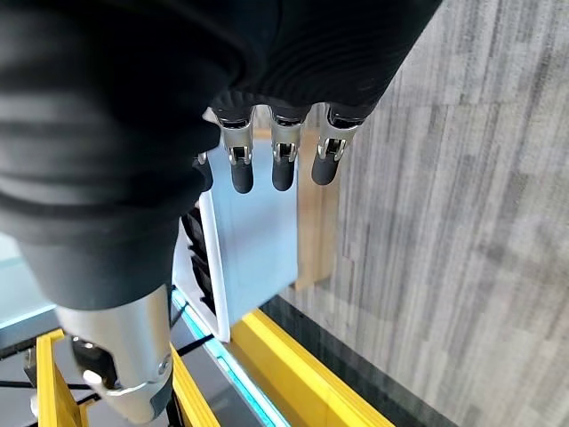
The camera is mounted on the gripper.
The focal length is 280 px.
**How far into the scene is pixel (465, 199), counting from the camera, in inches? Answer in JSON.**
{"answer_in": 19.3}

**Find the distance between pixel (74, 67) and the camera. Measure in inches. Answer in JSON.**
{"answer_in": 1.6}

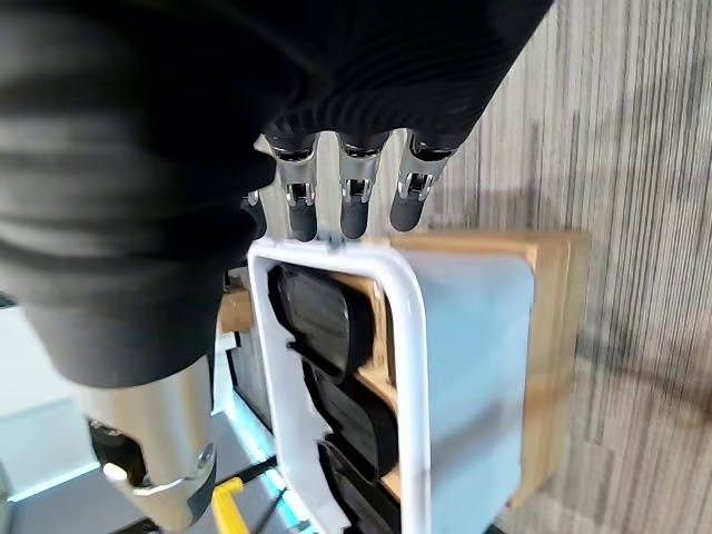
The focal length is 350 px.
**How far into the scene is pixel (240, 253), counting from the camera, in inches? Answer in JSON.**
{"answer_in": 2.7}

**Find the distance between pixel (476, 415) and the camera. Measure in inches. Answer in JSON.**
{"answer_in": 14.7}

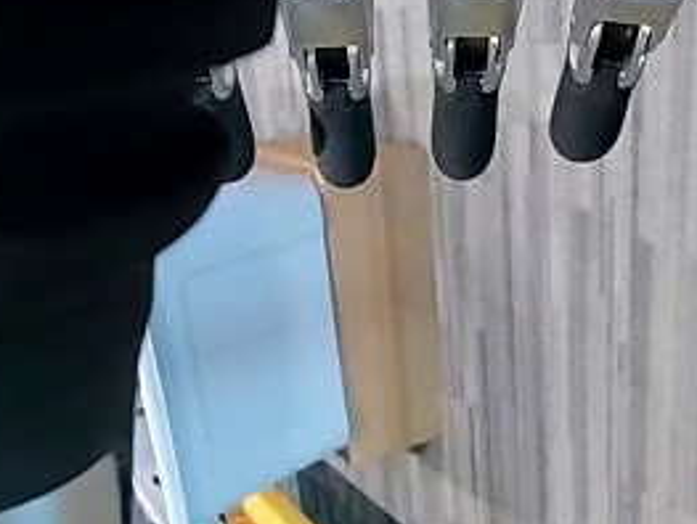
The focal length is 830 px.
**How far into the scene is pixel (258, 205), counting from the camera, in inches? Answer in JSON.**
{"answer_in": 34.4}

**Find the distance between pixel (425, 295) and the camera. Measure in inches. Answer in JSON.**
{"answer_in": 41.1}

